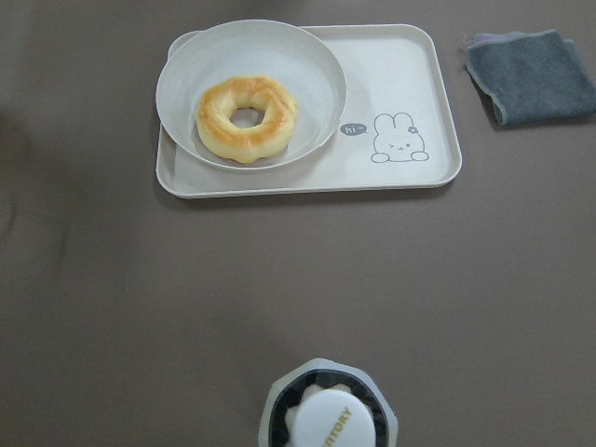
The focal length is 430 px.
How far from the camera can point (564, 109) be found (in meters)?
0.465

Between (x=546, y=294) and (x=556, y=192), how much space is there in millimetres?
112

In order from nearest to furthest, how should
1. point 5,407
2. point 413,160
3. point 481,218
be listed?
1. point 5,407
2. point 481,218
3. point 413,160

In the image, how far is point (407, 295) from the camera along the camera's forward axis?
38.7 centimetres

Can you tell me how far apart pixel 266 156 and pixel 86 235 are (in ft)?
0.618

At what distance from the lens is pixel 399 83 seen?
491 millimetres

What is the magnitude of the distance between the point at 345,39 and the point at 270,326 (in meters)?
0.352

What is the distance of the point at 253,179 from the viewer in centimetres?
43.4

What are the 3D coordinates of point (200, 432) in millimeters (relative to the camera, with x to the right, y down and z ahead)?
(-77, 162, 339)

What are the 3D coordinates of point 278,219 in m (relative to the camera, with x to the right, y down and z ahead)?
(-0.019, -0.007, 0.419)

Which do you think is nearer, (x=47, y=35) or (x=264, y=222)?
(x=264, y=222)

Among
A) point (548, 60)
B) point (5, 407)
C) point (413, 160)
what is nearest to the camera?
point (5, 407)

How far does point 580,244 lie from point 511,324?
0.365 ft

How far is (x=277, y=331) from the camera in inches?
14.68

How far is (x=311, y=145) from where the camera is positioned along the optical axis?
1.472 feet

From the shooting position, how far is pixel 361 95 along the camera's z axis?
484 millimetres

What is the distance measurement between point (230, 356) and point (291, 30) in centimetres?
36.0

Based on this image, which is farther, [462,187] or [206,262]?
[462,187]

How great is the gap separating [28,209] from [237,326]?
0.240 m

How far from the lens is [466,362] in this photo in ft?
1.189

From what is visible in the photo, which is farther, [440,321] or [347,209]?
[347,209]

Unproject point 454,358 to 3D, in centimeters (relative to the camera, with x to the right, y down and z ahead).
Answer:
(13.1, 11.2, 36.4)

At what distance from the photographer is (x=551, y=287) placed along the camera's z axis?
0.391 meters
